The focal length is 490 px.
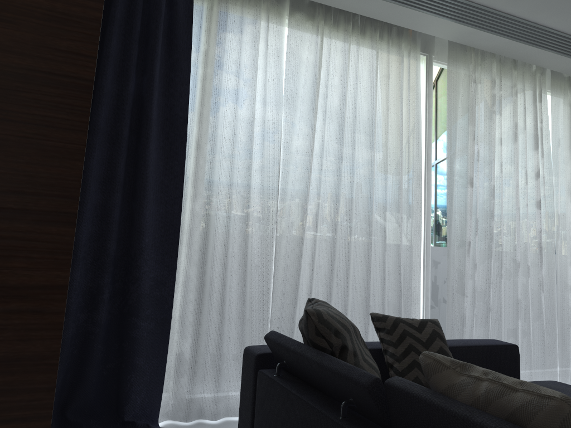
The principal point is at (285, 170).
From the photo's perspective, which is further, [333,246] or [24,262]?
[333,246]

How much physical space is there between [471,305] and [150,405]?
2240mm

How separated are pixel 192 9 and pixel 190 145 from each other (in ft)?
2.62

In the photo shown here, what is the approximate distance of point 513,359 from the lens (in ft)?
9.21

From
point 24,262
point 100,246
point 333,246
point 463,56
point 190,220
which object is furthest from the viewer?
point 463,56

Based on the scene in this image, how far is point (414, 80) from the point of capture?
3589mm

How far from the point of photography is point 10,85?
37.9 inches

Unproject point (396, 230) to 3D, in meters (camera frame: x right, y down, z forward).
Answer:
(0.75, 0.41, 3.35)

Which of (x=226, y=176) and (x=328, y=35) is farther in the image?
(x=328, y=35)

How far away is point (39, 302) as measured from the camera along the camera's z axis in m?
0.94

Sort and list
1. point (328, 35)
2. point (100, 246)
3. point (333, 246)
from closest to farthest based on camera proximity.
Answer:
point (100, 246) < point (333, 246) < point (328, 35)

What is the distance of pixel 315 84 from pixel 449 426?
2.30 m

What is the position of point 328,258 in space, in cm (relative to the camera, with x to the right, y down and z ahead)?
(27, 56, 311)

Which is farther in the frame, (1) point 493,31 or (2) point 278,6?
(1) point 493,31

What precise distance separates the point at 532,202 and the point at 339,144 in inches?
69.8

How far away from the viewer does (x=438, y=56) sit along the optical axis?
3.90 meters

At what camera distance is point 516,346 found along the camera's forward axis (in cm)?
283

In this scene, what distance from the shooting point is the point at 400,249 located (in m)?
3.31

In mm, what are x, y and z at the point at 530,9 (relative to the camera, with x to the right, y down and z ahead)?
(1552, -1020, 3120)

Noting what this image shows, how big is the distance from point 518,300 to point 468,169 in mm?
1046

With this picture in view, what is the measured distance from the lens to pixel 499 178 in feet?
12.3

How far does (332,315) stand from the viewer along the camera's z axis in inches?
76.4

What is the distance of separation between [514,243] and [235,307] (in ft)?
7.23
